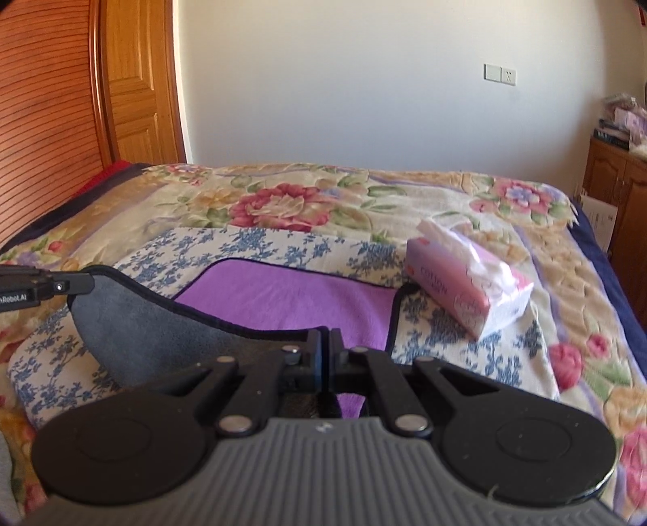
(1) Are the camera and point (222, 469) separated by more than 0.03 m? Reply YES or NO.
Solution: YES.
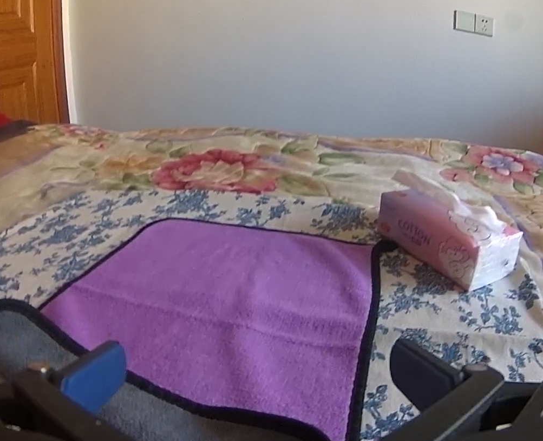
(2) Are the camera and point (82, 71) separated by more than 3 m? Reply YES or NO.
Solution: NO.
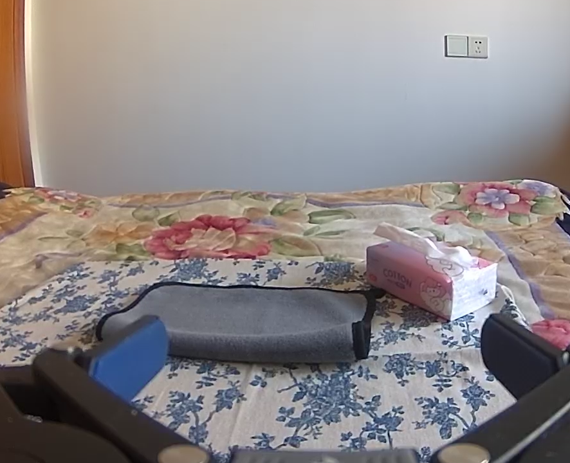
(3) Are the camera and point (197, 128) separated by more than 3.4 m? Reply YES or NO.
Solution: NO.
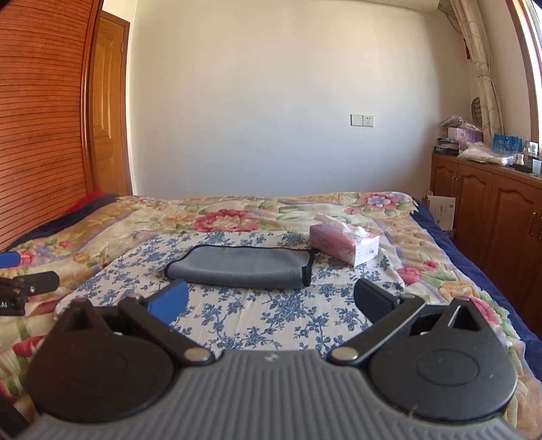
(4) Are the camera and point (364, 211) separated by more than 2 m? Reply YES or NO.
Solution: NO.
